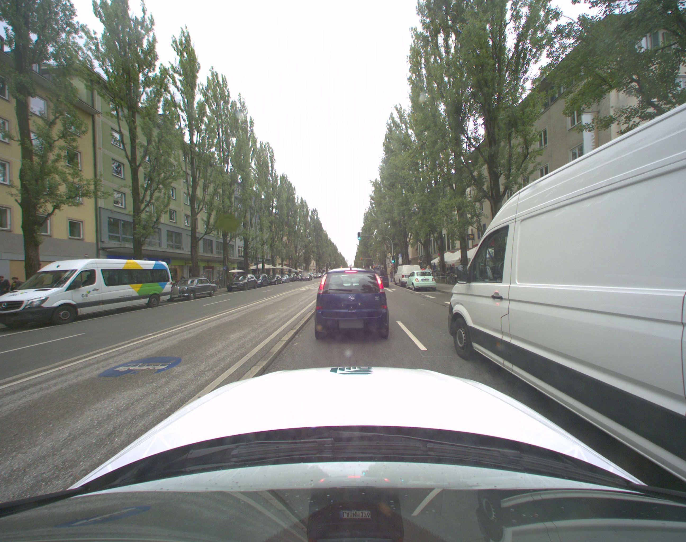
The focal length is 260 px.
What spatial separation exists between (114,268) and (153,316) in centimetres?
372

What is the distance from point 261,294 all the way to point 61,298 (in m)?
11.2

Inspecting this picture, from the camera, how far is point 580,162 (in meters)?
2.22

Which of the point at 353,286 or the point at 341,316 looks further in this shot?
the point at 353,286

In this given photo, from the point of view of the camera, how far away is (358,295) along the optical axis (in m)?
5.45

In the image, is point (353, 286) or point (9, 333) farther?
point (9, 333)

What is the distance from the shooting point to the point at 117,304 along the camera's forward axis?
11825 mm

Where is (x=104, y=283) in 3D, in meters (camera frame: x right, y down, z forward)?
(-10.73, 0.59, 11.32)

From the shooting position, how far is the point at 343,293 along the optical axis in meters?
5.49

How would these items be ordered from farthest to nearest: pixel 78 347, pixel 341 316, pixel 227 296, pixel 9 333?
1. pixel 227 296
2. pixel 9 333
3. pixel 78 347
4. pixel 341 316

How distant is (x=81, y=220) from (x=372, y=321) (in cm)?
2811

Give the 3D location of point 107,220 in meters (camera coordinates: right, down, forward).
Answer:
(-21.91, -4.41, 23.37)

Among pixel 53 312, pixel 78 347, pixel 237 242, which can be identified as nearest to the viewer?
pixel 78 347

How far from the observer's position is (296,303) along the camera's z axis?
37.8 ft

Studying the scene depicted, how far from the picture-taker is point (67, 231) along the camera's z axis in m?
20.2

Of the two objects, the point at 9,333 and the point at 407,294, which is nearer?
the point at 9,333

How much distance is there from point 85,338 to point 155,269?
8665mm

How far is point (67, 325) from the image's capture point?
30.8 feet

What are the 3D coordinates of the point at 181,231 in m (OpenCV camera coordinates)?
(-21.72, -4.94, 33.56)

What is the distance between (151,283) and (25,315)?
5.24 meters

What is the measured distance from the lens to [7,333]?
841cm

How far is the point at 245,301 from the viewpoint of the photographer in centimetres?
1442

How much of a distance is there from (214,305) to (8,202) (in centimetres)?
1673
